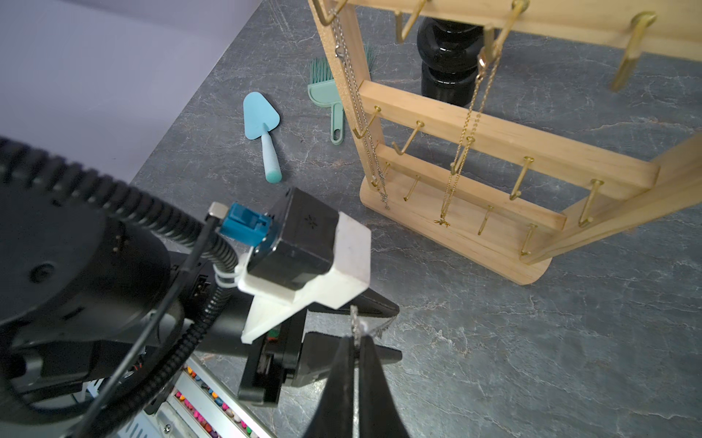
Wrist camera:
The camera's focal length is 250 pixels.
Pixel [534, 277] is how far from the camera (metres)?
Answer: Somewhere near 0.285 m.
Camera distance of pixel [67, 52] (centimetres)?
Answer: 41.4 cm.
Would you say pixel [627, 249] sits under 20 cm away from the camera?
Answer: Nope
